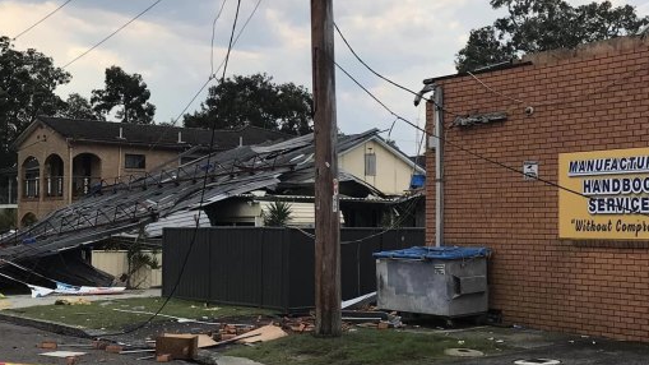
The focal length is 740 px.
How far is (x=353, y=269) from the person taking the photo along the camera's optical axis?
15.9 meters

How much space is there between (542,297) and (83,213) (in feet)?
72.8

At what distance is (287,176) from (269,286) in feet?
44.3

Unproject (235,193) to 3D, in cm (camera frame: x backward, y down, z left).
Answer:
(-2663, 39, 319)

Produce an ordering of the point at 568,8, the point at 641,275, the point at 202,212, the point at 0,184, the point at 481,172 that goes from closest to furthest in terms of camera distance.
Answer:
the point at 641,275, the point at 481,172, the point at 202,212, the point at 568,8, the point at 0,184

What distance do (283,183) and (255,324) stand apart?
14.8m

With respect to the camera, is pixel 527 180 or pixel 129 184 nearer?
pixel 527 180

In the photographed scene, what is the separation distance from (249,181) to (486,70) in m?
16.5

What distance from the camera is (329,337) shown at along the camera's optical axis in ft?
34.2

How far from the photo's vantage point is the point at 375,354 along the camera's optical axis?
9.39m

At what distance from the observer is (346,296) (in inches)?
613

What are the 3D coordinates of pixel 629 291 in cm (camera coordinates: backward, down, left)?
(-1018, 149, -418)

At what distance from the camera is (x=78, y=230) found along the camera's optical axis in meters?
25.8

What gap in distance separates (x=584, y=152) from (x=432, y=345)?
142 inches

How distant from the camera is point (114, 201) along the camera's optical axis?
31.7 metres

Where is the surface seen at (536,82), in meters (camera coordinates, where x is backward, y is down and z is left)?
(-11.46, -1.54, -3.27)

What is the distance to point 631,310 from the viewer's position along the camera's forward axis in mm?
10151

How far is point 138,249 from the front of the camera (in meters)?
23.3

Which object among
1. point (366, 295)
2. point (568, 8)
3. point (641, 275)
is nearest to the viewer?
point (641, 275)

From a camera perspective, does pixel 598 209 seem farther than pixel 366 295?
No

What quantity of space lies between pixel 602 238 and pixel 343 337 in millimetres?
3933

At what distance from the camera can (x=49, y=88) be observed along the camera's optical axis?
7489cm

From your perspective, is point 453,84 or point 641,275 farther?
point 453,84
